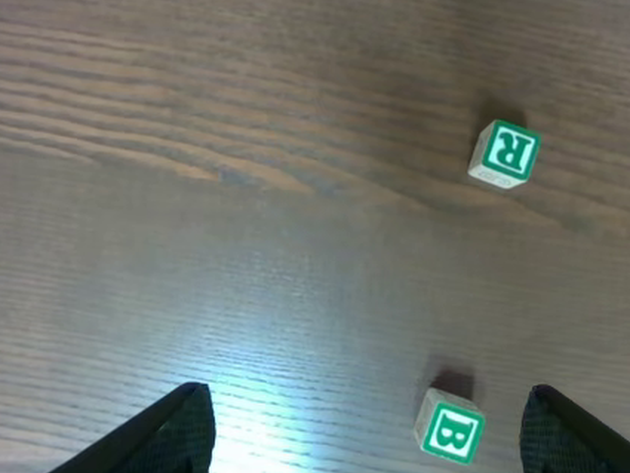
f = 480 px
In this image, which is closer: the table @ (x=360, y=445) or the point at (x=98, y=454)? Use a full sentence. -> In this photo, of the table @ (x=360, y=445) and the point at (x=98, y=454), the one closer to the camera is the point at (x=98, y=454).
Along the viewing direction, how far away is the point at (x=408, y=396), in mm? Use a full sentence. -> The range from the camera to the point at (x=408, y=396) is 297 mm.
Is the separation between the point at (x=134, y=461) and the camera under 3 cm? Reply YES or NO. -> NO.
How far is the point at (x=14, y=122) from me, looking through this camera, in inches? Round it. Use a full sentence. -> The point at (x=14, y=122) is at a depth of 12 in.
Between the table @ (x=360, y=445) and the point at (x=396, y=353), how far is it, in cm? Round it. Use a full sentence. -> distance from the point at (x=396, y=353) to the table @ (x=360, y=445) is roughly 6 cm
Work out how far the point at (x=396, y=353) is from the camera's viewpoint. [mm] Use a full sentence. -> The distance between the lens and the point at (x=396, y=353) is 299 mm.
